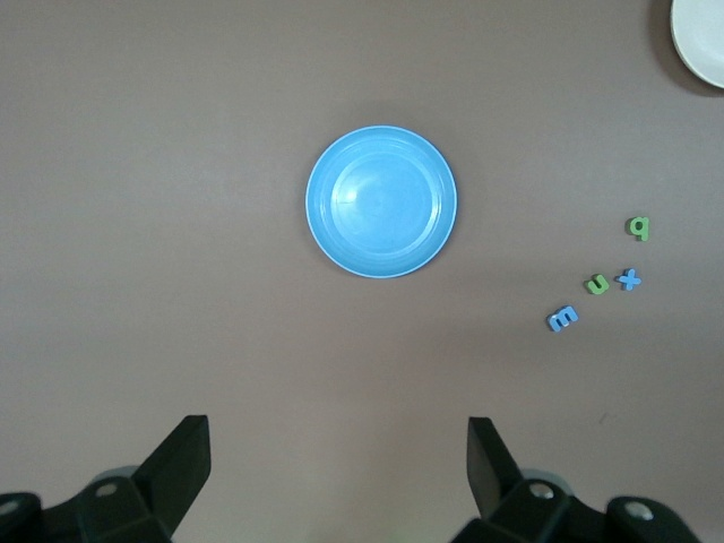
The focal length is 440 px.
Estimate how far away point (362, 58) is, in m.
0.580
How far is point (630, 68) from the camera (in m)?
0.570
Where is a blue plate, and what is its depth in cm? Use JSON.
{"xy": [380, 189], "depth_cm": 59.4}
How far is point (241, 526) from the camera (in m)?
0.675
